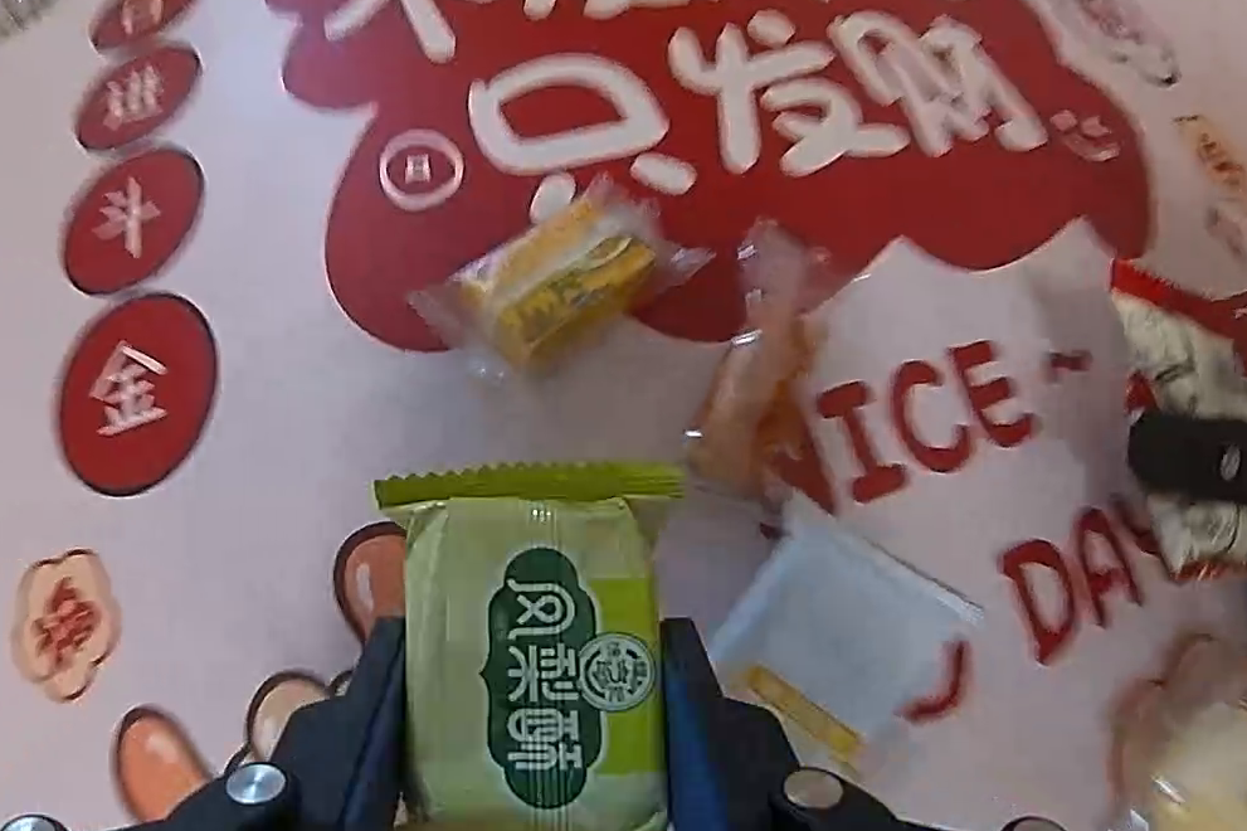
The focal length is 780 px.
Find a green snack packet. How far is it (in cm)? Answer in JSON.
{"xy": [536, 715], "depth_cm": 9.7}
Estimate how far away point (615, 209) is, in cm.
19.1
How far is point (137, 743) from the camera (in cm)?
16.2
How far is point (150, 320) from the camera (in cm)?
20.8
